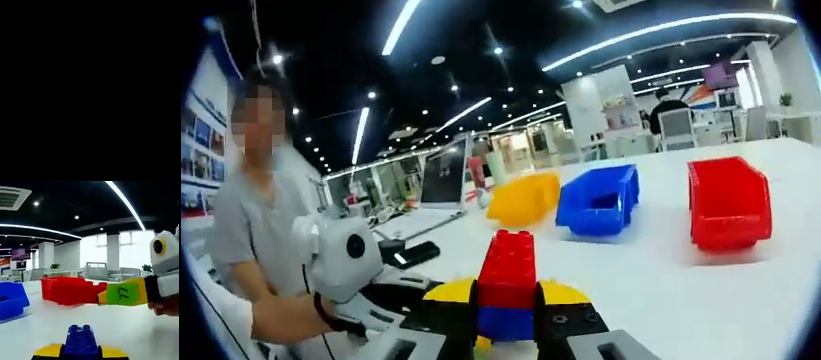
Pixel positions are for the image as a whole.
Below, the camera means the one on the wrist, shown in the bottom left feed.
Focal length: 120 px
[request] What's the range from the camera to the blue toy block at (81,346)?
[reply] Roughly 10 centimeters.
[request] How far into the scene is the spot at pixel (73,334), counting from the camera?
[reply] Roughly 12 centimeters.
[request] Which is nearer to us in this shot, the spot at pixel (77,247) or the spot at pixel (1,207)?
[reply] The spot at pixel (1,207).
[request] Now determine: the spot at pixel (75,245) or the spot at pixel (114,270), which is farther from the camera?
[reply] The spot at pixel (75,245).
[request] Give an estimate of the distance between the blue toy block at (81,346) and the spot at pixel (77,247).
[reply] Roughly 572 centimeters.
